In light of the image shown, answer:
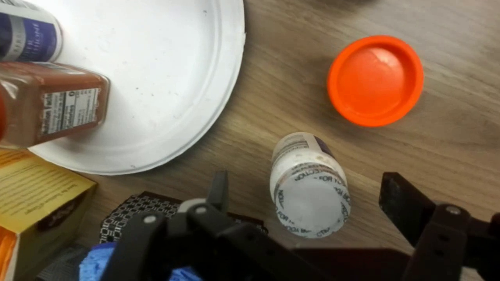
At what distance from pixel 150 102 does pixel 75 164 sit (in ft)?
0.260

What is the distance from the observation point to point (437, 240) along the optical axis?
0.295 ft

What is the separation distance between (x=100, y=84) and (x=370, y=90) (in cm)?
19.0

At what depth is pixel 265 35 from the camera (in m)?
0.212

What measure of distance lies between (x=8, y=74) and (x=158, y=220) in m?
0.125

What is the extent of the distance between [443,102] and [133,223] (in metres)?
0.222

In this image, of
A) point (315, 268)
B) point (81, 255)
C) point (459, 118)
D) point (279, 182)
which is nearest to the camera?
point (315, 268)

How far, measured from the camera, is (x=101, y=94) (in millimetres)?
220

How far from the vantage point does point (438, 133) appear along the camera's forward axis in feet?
0.715

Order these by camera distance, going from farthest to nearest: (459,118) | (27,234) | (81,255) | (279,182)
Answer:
(81,255), (459,118), (27,234), (279,182)

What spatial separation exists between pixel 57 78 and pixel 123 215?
0.327 ft

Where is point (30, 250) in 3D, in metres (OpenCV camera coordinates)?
(-0.152, 0.074, 0.197)

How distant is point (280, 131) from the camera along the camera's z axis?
0.229 meters

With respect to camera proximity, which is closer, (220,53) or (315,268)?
(315,268)

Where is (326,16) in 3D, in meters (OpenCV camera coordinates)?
(0.054, -0.091, 0.205)

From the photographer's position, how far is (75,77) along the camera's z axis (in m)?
0.192

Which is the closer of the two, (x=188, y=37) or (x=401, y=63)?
(x=401, y=63)

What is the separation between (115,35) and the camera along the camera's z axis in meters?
0.221

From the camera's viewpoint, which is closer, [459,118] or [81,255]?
[459,118]

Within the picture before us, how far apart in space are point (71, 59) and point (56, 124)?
75 millimetres

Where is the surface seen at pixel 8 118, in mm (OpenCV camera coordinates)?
(-126, -12, 148)

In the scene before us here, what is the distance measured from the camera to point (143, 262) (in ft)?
0.280

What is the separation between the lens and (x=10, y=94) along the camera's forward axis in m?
0.149
